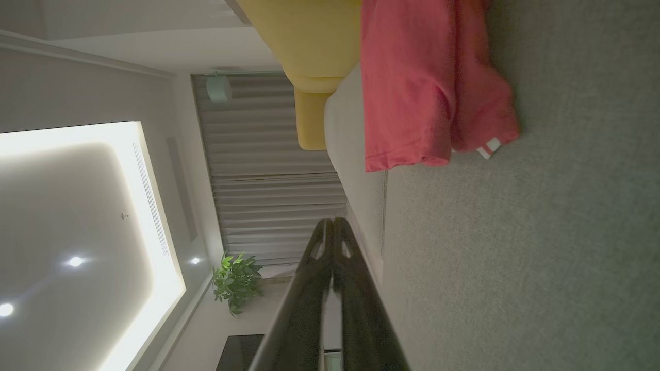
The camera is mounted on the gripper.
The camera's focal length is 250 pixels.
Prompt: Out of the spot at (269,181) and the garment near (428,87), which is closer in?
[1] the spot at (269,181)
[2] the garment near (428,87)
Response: 2

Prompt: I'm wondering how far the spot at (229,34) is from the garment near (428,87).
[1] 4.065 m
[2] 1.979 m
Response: 2

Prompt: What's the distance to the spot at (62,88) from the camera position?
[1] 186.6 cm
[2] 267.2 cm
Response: 1

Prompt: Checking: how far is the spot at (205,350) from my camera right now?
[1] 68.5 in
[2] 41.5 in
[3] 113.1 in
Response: 3

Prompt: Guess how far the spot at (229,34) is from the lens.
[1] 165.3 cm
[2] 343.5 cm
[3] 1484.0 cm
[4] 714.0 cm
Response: 1

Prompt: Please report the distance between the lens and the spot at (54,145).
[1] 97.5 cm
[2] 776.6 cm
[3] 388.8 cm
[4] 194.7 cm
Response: 4

